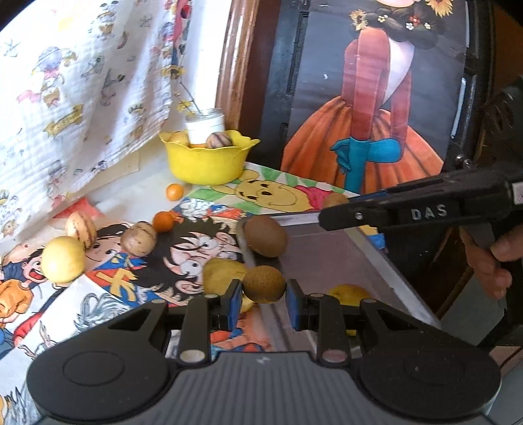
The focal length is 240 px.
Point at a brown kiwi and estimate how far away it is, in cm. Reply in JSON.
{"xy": [265, 236], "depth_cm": 31.4}
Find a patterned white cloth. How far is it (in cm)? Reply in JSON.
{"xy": [90, 73], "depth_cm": 22.3}
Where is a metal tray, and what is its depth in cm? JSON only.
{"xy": [322, 259], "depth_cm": 34.1}
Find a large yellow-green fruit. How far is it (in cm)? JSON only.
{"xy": [62, 256], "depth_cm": 19.8}
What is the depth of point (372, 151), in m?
0.752
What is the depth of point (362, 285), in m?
0.296
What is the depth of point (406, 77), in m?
0.593
